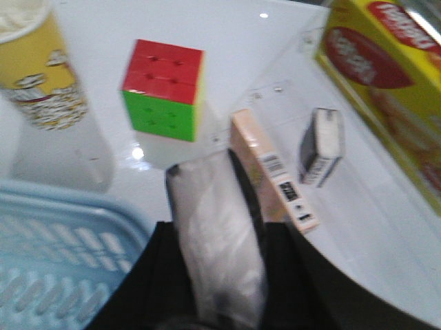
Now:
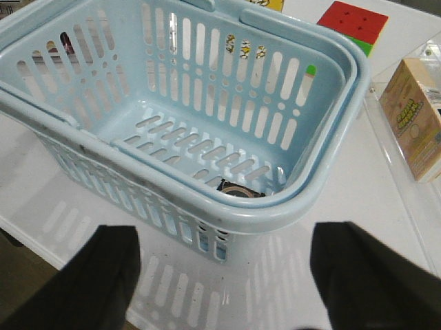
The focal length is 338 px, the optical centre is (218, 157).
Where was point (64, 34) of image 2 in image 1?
out of view
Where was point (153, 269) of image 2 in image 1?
out of view
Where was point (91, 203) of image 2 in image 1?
out of view
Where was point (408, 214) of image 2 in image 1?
hidden
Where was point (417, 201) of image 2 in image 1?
hidden
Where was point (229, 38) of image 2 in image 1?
out of view
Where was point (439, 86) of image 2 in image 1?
[275, 147]
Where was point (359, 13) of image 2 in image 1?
[170, 54]
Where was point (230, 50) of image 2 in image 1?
out of view
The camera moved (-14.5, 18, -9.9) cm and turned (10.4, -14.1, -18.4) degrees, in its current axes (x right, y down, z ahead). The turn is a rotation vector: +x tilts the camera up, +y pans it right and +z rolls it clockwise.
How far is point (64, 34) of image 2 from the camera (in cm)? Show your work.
Match in image 1: out of view, so can't triangulate
Estimated depth ≈ 37.0 cm
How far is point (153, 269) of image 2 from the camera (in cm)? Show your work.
Match in image 1: out of view, so can't triangulate
Estimated depth ≈ 37.0 cm
